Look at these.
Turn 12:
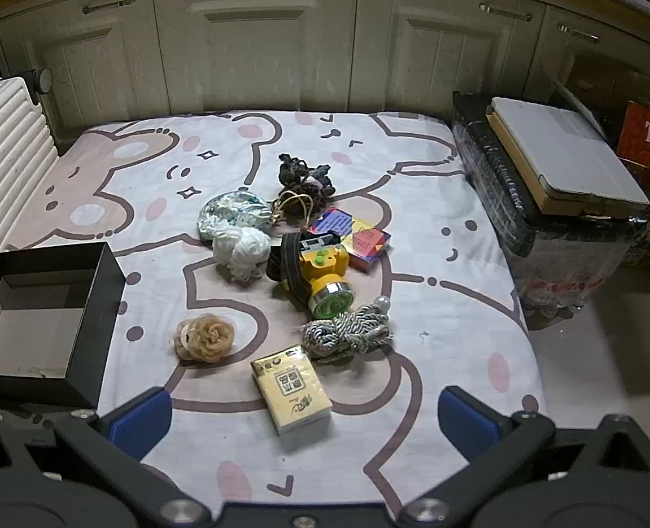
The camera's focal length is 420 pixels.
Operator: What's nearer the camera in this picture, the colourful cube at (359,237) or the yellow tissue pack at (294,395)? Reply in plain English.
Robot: It's the yellow tissue pack.
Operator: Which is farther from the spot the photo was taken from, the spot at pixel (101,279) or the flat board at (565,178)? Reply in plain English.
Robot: It would be the flat board at (565,178).
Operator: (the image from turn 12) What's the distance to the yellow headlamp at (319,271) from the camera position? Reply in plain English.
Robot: Approximately 442mm.
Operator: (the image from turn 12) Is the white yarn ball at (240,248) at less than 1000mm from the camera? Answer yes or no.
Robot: Yes.
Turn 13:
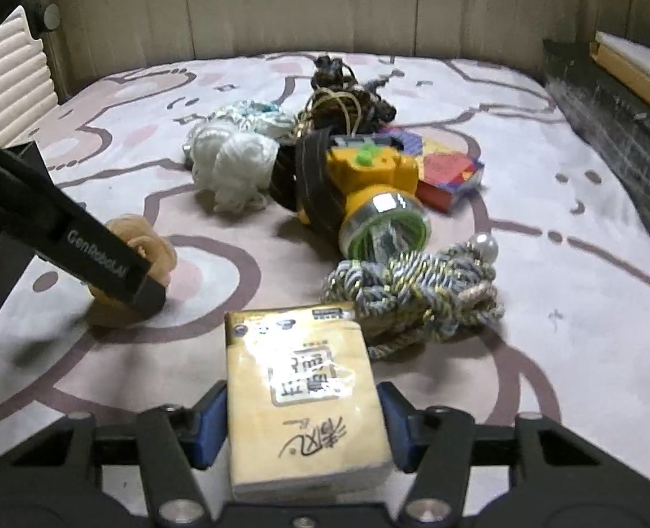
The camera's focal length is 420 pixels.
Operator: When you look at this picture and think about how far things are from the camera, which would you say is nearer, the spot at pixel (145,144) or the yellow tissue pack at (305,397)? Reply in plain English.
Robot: The yellow tissue pack at (305,397) is the nearer one.
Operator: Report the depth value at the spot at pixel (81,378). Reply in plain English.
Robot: Maybe 186mm.
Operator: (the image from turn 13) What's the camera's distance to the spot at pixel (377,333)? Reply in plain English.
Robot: About 189mm.
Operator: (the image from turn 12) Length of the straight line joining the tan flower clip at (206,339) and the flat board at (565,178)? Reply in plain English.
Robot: Approximately 478mm.
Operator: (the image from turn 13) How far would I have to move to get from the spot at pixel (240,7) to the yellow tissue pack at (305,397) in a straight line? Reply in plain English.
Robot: That's roughly 622mm.
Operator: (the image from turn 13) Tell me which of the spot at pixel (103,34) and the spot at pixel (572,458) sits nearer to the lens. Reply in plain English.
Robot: It's the spot at pixel (572,458).
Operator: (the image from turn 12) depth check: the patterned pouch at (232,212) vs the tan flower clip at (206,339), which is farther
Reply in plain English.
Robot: The farther one is the patterned pouch.
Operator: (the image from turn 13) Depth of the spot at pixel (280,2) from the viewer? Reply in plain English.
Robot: It's 541mm away.
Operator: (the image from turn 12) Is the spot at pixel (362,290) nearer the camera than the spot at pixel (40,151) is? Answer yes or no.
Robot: Yes.
